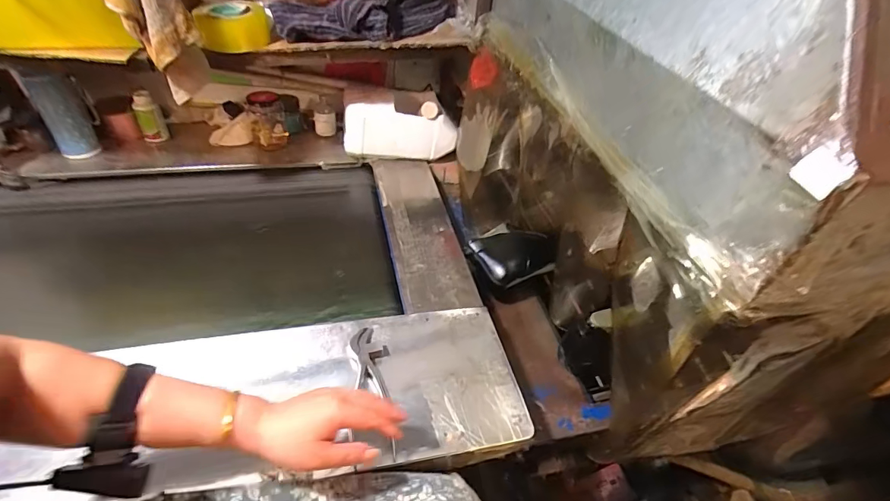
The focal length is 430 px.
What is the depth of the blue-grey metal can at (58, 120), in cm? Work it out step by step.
Edge pixels: (40, 74), (89, 157)
Actual size ≈ 18.9 cm
Apparent size = √((89 - 40)² + (157 - 74)²) = 96 px
Depth = focal length × actual size / apparent size = 430 × 18.9 / 96 = 84.7 cm
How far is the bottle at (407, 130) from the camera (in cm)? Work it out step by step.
Edge pixels: (344, 127), (457, 135)
Actual size ≈ 27.0 cm
Apparent size = √((457 - 344)² + (135 - 127)²) = 113 px
Depth = focal length × actual size / apparent size = 430 × 27.0 / 113 = 102.7 cm
